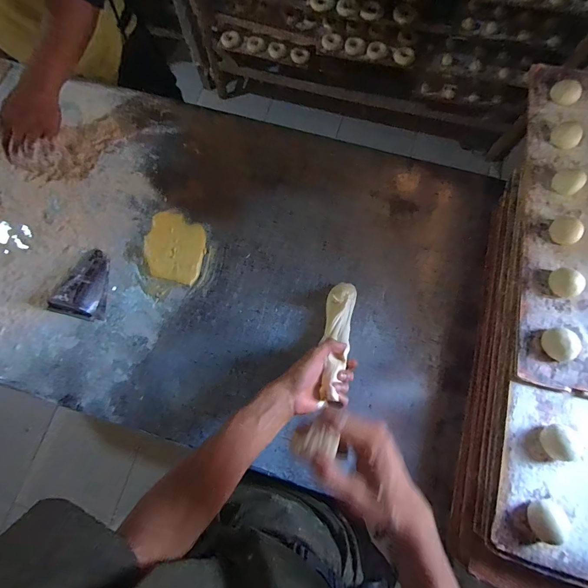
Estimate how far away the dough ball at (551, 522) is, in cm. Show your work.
Opposite edges: (548, 499), (548, 544)
True size ≈ 5.4 cm
Size in the image = 544 - 499 = 45 px
Focal length ≈ 330 px
Depth = focal length * true size / size in the image = 330 * 5.4 / 45 = 39.6 cm
